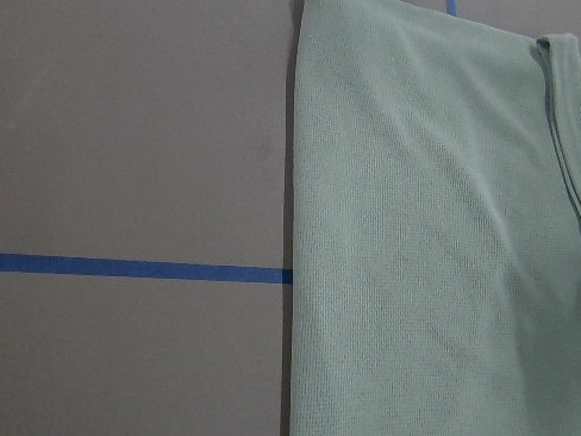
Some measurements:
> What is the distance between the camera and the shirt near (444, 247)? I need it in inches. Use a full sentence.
The camera sees the shirt near (444, 247) at a depth of 16.7 in.
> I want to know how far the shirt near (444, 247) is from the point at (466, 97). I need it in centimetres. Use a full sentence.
As the crow flies, the shirt near (444, 247) to the point at (466, 97) is 13.7 cm.
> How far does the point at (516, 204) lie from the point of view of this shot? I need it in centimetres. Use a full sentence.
The camera is separated from the point at (516, 204) by 46.1 cm.
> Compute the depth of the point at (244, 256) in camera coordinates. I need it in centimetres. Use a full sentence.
The estimated depth of the point at (244, 256) from the camera is 36.6 cm.
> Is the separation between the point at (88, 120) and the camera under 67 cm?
Yes
